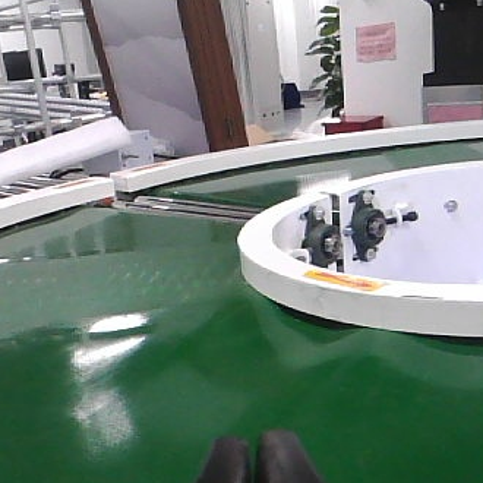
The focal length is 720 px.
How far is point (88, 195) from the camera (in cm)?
134.4
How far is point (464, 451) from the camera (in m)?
0.44
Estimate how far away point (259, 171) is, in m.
1.52
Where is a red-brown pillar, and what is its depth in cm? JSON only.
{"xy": [211, 57], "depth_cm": 195.3}
